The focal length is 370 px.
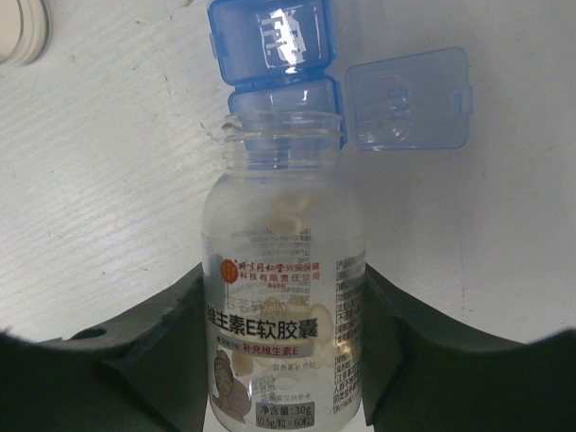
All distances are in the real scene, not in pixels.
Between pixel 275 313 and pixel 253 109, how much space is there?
0.237ft

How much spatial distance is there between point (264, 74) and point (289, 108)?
1.4 centimetres

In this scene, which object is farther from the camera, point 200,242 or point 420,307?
point 200,242

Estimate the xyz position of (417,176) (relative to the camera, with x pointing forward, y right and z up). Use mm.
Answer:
(152, 54, 16)

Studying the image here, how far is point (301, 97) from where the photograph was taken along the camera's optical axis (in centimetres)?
12.6

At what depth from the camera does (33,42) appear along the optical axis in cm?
14.8

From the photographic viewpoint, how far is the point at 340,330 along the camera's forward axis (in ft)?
0.326

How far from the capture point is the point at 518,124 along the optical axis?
5.53 inches

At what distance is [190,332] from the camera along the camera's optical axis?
0.098 metres

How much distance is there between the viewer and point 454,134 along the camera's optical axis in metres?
0.107

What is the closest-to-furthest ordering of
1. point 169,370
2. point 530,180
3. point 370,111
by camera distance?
point 169,370 < point 370,111 < point 530,180

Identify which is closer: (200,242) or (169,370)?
(169,370)

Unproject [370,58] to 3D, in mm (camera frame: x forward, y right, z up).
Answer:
(139, 31, 60)

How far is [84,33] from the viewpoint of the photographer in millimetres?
148

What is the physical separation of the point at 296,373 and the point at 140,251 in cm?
11.7

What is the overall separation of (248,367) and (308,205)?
1.79 inches

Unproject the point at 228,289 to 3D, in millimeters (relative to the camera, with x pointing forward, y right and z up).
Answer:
(97, -16, -19)

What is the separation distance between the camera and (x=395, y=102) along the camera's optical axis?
11.5 centimetres

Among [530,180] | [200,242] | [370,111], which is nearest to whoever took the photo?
[370,111]

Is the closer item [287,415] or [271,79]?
[287,415]

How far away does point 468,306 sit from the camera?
6.73 inches
